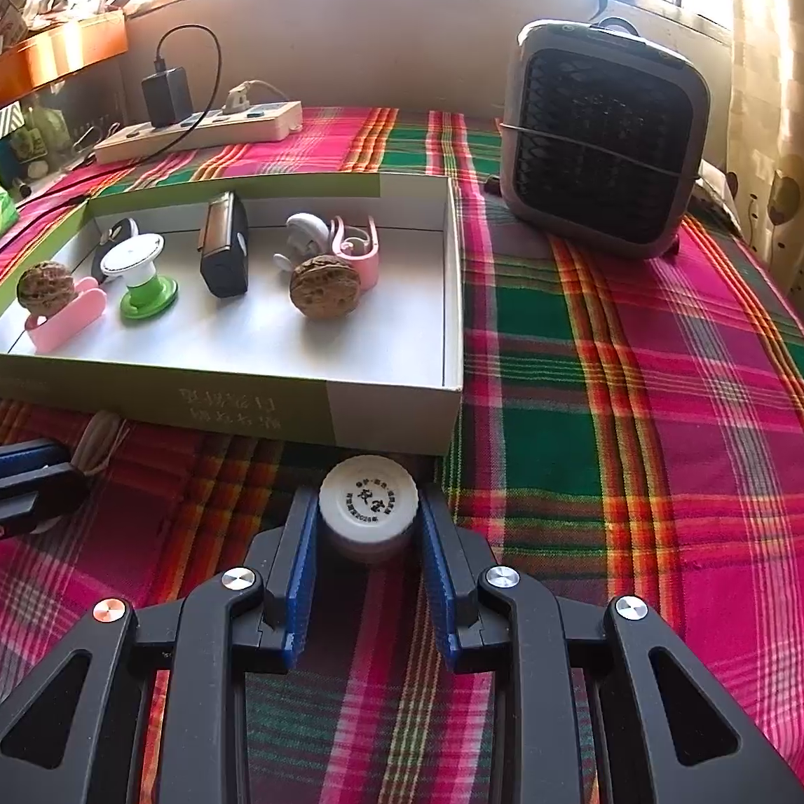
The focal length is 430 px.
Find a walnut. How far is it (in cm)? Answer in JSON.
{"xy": [322, 285], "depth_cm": 17.1}
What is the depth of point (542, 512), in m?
0.127
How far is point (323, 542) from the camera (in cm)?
12.4
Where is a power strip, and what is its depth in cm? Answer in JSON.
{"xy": [268, 121], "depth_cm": 35.2}
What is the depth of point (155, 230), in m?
0.246
